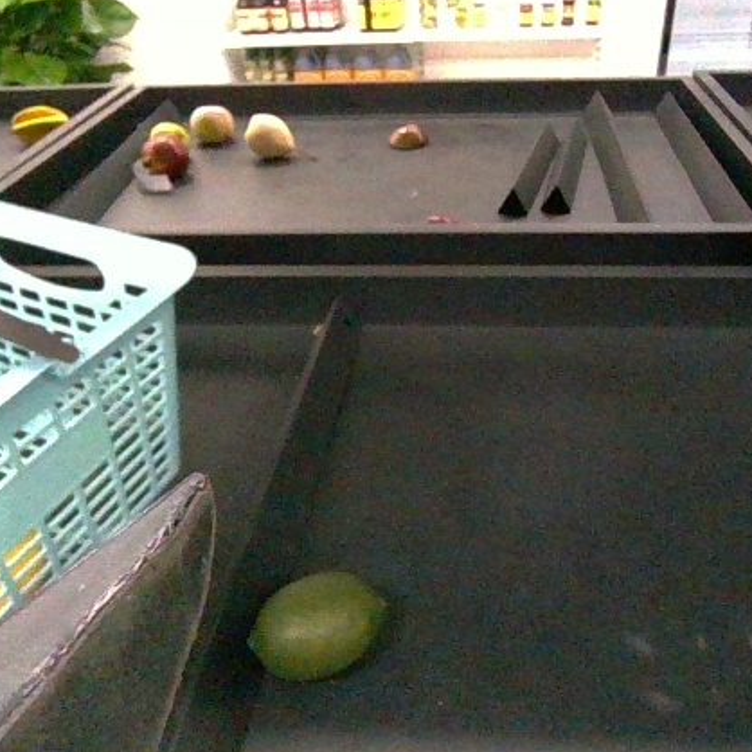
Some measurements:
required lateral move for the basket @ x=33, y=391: Left.
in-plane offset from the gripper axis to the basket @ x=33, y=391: Left 22.6 cm, down 13.7 cm.
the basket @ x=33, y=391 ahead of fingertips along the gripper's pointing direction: 23.3 cm.
